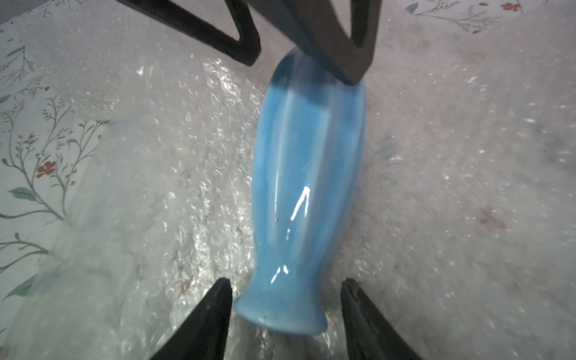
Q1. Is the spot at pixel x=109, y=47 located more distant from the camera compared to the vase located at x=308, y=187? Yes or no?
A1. yes

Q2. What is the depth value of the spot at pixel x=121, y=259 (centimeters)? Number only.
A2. 12.6

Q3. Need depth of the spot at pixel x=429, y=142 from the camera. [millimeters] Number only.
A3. 143

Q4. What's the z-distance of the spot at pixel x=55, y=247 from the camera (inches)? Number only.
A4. 5.3

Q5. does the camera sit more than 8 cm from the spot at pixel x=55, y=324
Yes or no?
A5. yes

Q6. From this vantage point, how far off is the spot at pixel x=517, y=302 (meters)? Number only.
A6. 0.097

